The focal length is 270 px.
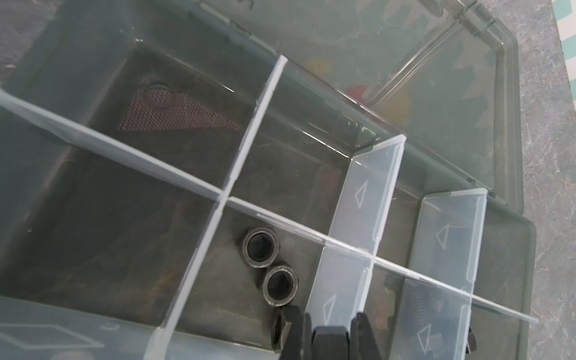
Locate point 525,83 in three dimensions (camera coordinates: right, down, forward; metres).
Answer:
(0.285, -0.109, 0.284)

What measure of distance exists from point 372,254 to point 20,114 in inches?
5.44

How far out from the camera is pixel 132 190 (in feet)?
0.483

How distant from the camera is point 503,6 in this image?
0.286 metres

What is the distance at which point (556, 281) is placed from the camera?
0.261m

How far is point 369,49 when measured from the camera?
0.210m

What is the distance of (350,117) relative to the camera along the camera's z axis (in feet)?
0.480

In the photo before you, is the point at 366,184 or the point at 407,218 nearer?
the point at 366,184

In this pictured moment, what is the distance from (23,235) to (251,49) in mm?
123

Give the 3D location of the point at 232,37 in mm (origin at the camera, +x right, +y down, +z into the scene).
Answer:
(-24, -60, 127)

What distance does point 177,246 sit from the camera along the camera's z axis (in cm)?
15.0

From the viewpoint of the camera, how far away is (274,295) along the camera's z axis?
153mm

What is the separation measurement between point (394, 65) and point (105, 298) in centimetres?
23.7

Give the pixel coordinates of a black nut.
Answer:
(330, 358)

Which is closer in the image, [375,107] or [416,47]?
[375,107]

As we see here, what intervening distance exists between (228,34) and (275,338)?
14.8 cm

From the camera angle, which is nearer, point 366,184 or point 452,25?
point 366,184

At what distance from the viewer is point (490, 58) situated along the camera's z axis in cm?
25.8
